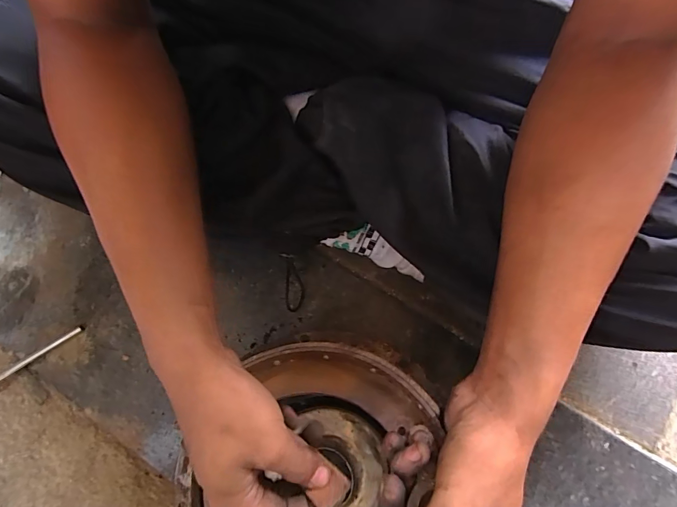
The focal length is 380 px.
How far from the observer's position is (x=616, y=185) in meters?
0.23

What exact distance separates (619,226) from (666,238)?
4.1 centimetres

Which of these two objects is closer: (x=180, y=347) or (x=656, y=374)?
(x=180, y=347)

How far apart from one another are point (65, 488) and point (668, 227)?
1.891 feet

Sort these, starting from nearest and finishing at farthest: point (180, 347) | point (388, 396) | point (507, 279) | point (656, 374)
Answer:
1. point (180, 347)
2. point (507, 279)
3. point (388, 396)
4. point (656, 374)

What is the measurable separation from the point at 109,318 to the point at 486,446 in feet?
1.34

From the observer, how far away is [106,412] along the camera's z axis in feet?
1.37

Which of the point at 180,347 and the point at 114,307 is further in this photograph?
the point at 114,307

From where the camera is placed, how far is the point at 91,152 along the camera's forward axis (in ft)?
0.80

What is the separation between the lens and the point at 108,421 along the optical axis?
415 millimetres

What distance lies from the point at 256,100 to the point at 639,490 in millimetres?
534

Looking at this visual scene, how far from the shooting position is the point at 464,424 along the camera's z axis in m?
0.25

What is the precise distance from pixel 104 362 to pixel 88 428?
0.07m

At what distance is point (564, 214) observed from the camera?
0.783 ft

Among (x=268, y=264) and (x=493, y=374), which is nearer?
(x=493, y=374)

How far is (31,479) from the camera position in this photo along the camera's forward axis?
15.60 inches

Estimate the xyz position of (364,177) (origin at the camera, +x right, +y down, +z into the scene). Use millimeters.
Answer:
(22, -66, 338)

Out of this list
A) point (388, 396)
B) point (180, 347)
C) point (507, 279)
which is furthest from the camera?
point (388, 396)

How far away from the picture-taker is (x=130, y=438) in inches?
16.18

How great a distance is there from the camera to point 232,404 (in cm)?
23.1

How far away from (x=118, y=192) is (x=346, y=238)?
227 millimetres

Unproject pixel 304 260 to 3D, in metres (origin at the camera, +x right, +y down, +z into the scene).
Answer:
(-0.040, 0.008, 0.447)

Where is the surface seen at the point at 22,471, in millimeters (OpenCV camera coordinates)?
(-336, 231, 398)
